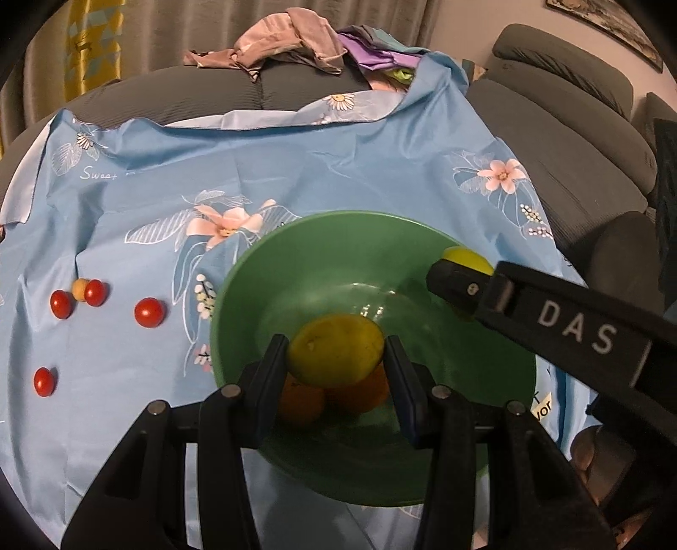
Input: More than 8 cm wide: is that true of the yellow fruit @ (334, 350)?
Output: No
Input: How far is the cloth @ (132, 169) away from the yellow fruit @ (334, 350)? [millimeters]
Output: 540 mm
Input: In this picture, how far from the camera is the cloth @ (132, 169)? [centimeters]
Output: 36 cm
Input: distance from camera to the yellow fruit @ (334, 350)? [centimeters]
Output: 10 cm
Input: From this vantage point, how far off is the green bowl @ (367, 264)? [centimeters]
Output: 23 cm
